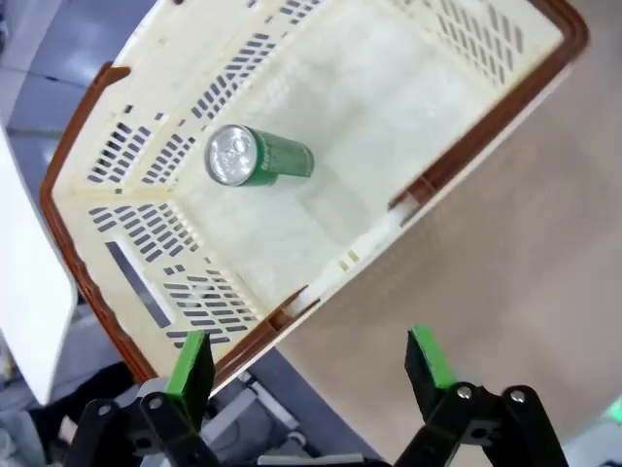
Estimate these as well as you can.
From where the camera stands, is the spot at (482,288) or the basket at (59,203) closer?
From the camera's viewpoint, the closer of the spot at (482,288) and the basket at (59,203) is the basket at (59,203).
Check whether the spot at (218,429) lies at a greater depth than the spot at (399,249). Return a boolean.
True
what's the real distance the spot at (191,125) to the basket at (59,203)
The real-world distance between the spot at (191,125) and the basket at (59,203) is approximately 0.173 m.
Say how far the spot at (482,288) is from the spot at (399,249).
The 3D distance between the spot at (482,288) and the spot at (399,249) comes to 0.100 m.
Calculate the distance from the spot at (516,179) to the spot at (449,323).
The spot at (449,323) lies at a distance from the spot at (516,179) of about 0.169 m.
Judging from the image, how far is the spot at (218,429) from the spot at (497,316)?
From the spot at (218,429) to the spot at (497,316) it is 1.182 m.
